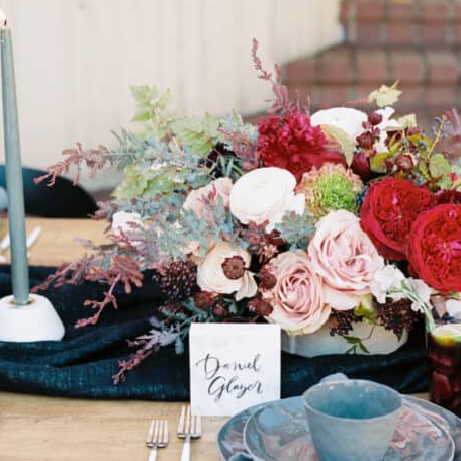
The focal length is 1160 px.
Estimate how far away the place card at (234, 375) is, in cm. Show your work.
Endpoints: (229, 323), (229, 417)
Real span ~ 11.4 cm
Apparent span = 417 - 323 = 94 px
Depth = focal length * real span / apparent span = 1160 * 11.4 / 94 = 140.7 cm
